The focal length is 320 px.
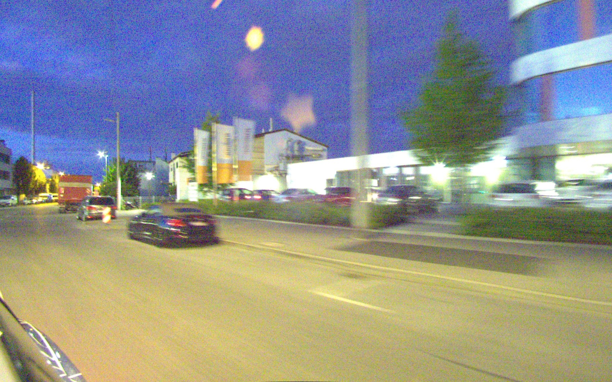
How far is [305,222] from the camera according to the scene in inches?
580

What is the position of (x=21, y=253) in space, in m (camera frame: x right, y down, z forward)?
(-7.69, 1.69, 8.73)

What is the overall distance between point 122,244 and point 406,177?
2296 cm

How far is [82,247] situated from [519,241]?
1307cm

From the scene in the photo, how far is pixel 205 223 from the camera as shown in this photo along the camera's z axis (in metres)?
10.2

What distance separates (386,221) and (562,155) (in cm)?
1540

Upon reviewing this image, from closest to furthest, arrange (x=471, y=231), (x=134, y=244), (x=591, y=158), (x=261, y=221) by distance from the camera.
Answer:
(x=471, y=231), (x=134, y=244), (x=261, y=221), (x=591, y=158)

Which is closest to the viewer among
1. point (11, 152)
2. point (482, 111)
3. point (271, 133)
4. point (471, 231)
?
point (471, 231)

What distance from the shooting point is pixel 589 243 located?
7.84m

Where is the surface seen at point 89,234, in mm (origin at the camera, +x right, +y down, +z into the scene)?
(-9070, 1865, 13618)

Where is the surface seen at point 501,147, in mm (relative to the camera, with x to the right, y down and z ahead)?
(8746, -1814, 13899)

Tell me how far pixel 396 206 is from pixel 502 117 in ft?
18.4

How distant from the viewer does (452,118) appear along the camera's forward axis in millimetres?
13185

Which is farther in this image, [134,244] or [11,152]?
[11,152]

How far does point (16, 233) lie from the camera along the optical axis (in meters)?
13.9

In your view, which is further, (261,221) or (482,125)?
(261,221)

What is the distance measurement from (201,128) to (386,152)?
1706 centimetres

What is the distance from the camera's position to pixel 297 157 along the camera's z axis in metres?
53.3

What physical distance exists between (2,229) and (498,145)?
23.5 meters

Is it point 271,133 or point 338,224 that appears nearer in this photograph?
point 338,224

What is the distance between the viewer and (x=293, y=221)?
1529 cm

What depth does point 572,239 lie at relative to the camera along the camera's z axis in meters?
8.18

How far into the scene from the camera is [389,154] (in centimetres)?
2731
